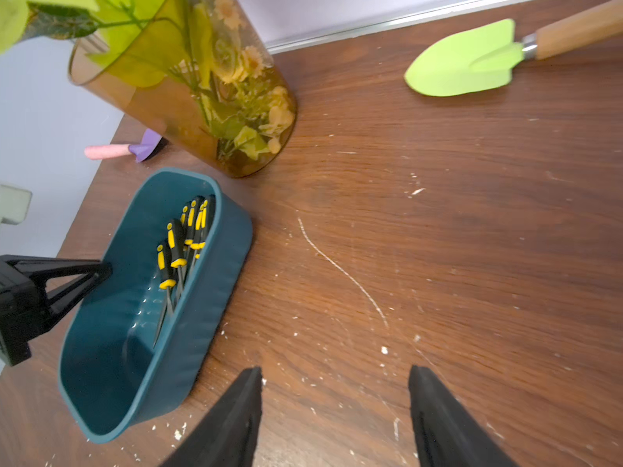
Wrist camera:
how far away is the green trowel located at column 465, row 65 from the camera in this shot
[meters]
Roughly 0.252 m from the viewpoint.
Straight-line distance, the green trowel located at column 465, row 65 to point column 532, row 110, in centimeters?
About 7.5 cm.
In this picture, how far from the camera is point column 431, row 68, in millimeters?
Roughly 271 mm from the viewpoint.
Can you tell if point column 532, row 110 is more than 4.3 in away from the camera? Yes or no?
Yes.
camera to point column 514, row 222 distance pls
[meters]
I'd say 0.198 m.
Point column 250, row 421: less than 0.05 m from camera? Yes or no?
No.
